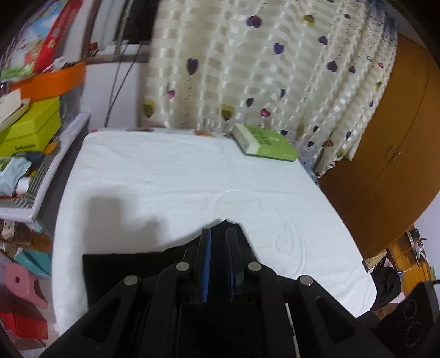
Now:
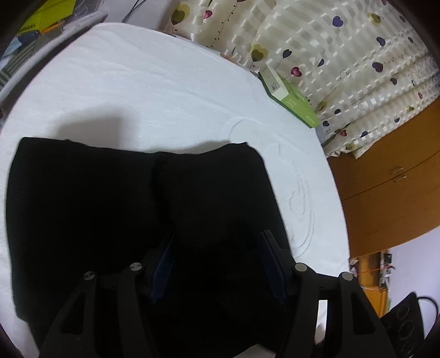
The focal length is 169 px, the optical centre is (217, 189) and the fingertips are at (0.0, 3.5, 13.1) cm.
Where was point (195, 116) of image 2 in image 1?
[184, 211]
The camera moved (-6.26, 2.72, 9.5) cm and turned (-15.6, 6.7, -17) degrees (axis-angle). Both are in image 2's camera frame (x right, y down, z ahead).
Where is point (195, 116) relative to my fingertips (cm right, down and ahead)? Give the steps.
Same point in image 1: (184, 211)
Lens distortion: too large to triangulate
Depth by eye ≈ 20.4 cm
Right of the camera ≈ -2.8 cm
Down from the camera ≈ -9.6 cm
From the fingertips = (right, down, depth) − fingertips = (-2.8, -9.6, 20.4) − (0.0, 3.5, 13.1) = (-2.8, -13.1, 7.3) cm
If I closed now, would that point be between the fingertips? no
